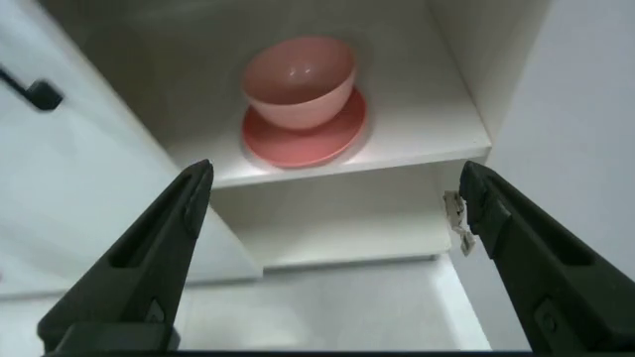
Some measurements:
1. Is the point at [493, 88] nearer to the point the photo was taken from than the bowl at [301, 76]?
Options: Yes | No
Yes
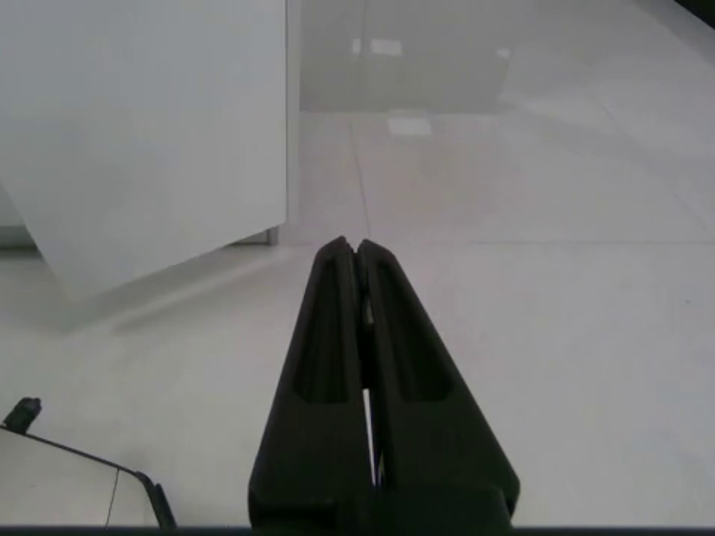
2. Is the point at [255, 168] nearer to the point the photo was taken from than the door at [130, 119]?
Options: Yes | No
No
